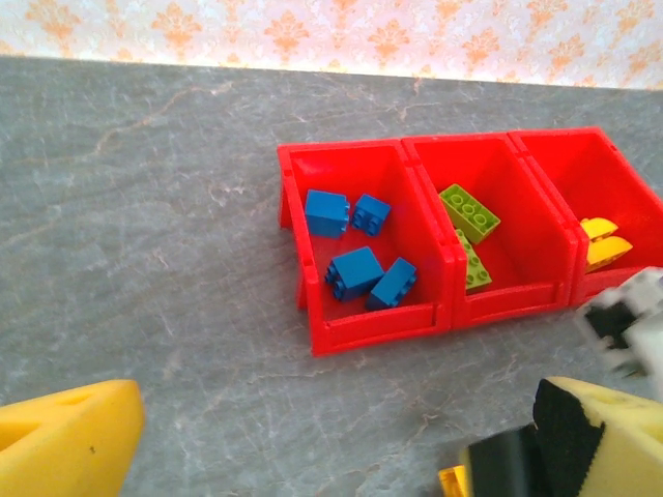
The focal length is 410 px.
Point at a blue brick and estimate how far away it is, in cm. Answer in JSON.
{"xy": [371, 211], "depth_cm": 39.6}
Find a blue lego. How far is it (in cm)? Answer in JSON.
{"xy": [355, 271], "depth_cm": 35.5}
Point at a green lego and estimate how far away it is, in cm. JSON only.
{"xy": [468, 214], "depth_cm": 42.3}
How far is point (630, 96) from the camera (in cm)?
64.6
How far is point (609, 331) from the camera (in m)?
0.20
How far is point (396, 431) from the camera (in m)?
0.32
